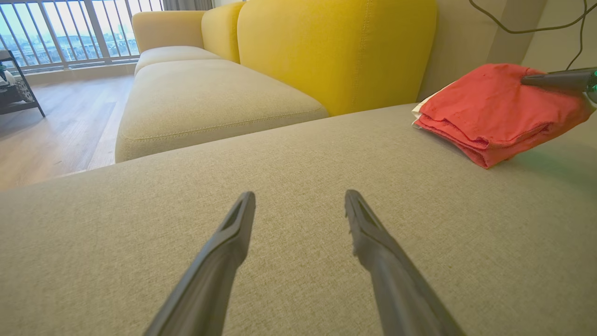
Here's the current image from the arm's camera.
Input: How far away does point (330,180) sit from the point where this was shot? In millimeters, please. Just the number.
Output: 260
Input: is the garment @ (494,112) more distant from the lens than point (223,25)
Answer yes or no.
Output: No
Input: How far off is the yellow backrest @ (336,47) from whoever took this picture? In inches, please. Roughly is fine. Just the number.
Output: 26
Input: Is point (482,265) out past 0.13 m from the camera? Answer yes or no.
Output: Yes
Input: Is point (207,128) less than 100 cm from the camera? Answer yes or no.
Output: Yes
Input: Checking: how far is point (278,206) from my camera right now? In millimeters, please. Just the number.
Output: 225
